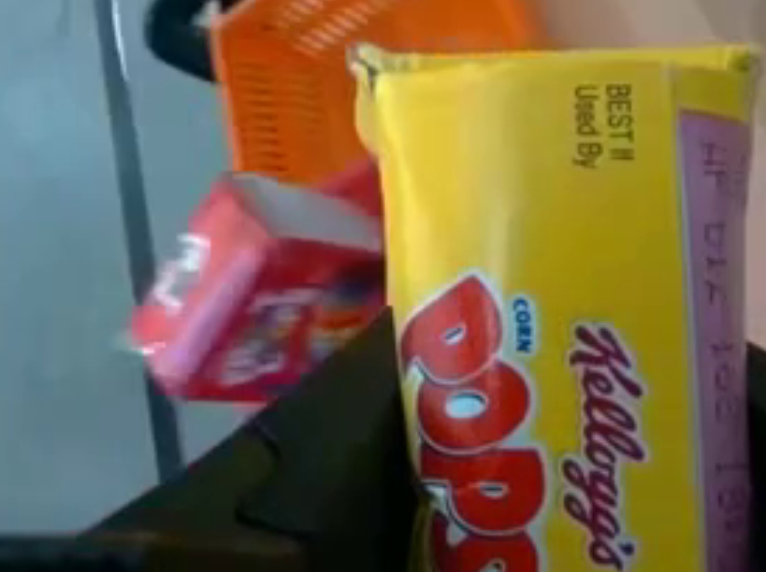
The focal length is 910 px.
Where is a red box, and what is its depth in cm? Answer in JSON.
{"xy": [267, 293], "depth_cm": 30.9}
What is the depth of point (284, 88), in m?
0.45
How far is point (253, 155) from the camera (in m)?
0.42
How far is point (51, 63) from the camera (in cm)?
216.7
